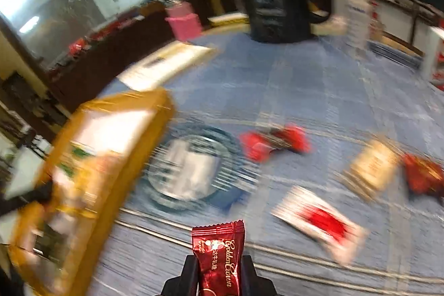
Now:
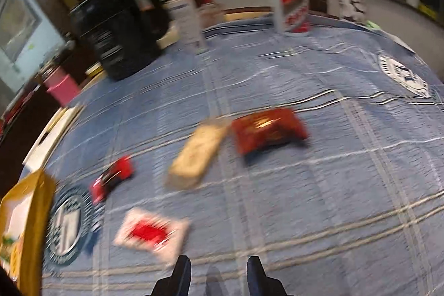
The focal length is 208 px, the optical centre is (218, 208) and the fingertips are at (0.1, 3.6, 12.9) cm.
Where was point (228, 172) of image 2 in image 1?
[394, 197]
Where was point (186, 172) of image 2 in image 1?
[369, 181]
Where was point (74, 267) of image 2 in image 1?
[188, 220]
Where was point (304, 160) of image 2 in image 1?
[440, 216]
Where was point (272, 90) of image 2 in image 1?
[424, 138]
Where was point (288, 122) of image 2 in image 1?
[443, 179]
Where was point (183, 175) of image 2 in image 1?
[365, 181]
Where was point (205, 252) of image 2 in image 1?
[368, 265]
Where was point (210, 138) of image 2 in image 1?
[386, 157]
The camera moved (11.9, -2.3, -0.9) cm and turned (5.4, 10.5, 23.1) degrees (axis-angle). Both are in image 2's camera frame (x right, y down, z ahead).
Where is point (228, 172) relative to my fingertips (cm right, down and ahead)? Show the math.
Same point in image 1: (394, 197)
Lens distortion: too large to triangulate
Depth by eye ≈ 18.8 cm
Right of the camera = (x − centre x) × depth / focal length = (228 − 218) × 18.8 / 208 = 0.9 cm
Down from the camera = (y − centre y) × depth / focal length = (172 − 208) × 18.8 / 208 = -3.3 cm
Offset = (right, down, depth) − fingertips = (0.9, -3.3, 18.8) − (0.1, 3.6, 12.9) = (0.8, -6.9, 5.9) cm
Between the fingers? no
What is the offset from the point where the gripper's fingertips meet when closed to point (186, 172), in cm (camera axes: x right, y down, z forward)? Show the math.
Same point in image 1: (369, 181)
Lens distortion: too large to triangulate
Depth by eye ≈ 18.6 cm
Right of the camera = (x − centre x) × depth / focal length = (186 − 218) × 18.6 / 208 = -2.9 cm
Down from the camera = (y − centre y) × depth / focal length = (172 − 208) × 18.6 / 208 = -3.2 cm
Offset = (right, down, depth) − fingertips = (-2.9, -3.2, 18.6) − (0.1, 3.6, 12.9) = (-3.0, -6.8, 5.7) cm
Between the fingers? no
